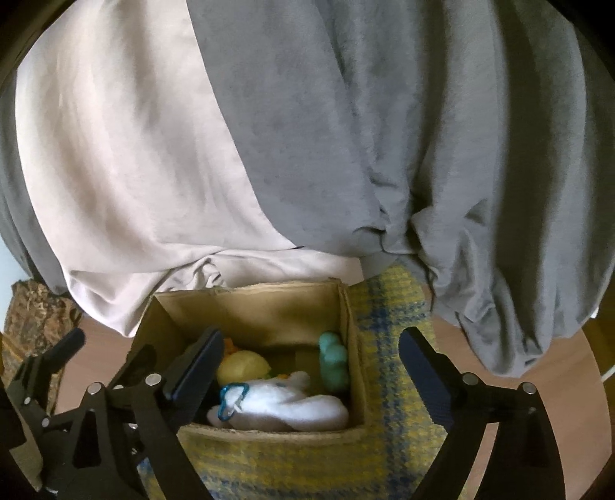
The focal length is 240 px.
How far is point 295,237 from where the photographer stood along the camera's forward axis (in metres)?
0.41

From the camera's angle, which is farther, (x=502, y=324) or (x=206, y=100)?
(x=502, y=324)

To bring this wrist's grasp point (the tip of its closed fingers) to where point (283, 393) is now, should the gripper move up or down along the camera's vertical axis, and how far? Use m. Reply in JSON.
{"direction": "down", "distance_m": 0.069}

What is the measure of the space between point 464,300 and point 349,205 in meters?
0.24

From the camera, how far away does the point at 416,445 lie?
21.4 centimetres

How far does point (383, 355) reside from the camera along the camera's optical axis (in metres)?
0.33

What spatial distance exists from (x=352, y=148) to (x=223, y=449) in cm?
40.8

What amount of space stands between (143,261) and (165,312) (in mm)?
147

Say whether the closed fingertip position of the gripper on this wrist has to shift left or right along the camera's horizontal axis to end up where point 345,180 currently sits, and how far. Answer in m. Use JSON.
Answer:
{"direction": "right", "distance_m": 0.039}

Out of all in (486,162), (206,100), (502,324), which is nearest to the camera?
(486,162)

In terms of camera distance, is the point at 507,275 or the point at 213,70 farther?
the point at 507,275

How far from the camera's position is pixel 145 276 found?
36.7 cm

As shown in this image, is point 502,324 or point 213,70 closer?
point 213,70

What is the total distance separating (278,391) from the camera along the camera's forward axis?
0.17 meters

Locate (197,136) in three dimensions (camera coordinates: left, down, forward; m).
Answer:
(0.165, -0.186, 0.280)

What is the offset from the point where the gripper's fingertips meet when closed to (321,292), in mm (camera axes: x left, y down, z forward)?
(-9, -7, 121)

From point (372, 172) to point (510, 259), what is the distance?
271mm

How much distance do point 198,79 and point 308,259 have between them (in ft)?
1.16

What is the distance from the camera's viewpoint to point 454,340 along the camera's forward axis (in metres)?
0.33

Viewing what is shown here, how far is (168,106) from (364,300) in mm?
438

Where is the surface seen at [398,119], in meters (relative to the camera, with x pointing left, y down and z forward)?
(-0.115, -0.190, 0.255)

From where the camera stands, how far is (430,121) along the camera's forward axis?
0.26 m

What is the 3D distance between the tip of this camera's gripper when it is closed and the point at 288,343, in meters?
0.20

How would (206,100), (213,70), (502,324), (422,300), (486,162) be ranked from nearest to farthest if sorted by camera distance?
(486,162) → (213,70) → (206,100) → (502,324) → (422,300)

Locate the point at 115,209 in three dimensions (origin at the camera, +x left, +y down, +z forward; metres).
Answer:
(0.318, -0.089, 0.281)

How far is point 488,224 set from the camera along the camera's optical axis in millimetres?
308

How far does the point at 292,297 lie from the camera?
0.833 feet
